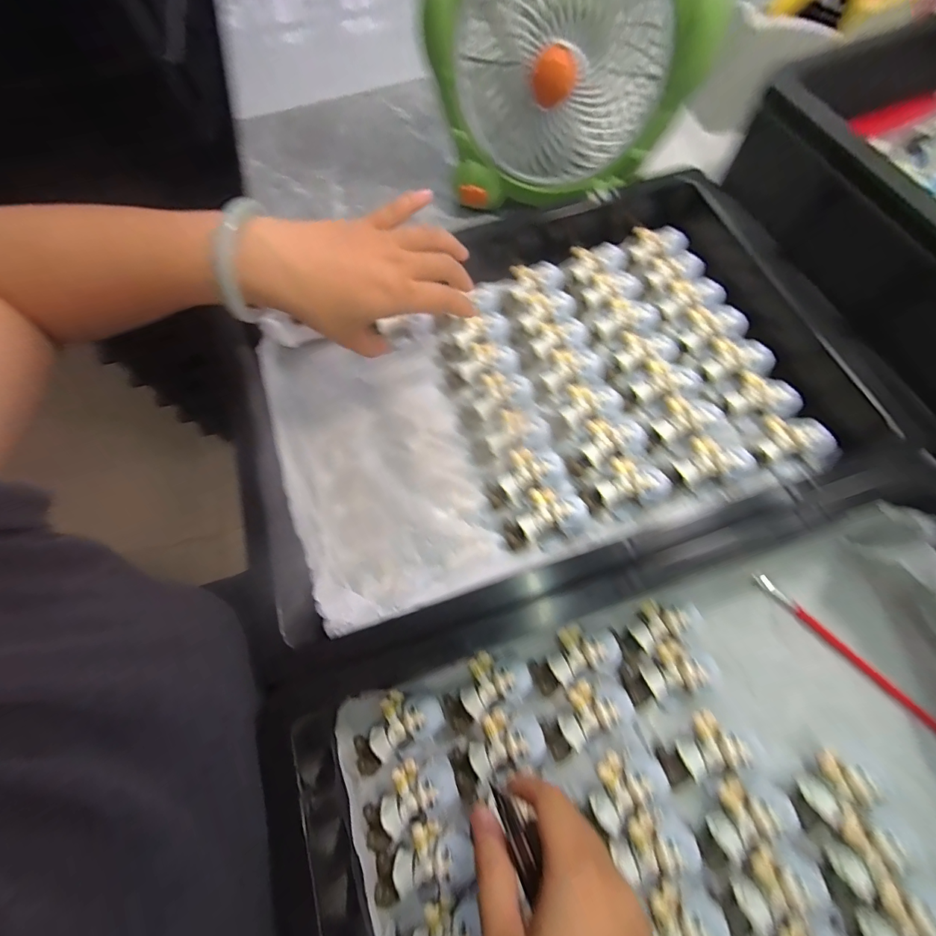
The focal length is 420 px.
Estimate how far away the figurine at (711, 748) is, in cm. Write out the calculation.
Edges: (670, 783), (749, 744)
Physical size ≈ 5.8 cm
Size in pixels = √((749 − 670)² + (783 − 744)²) = 88 px
Distance = focal length × physical size ÷ size in pixels = 420 × 5.8 ÷ 88 = 27.7 cm
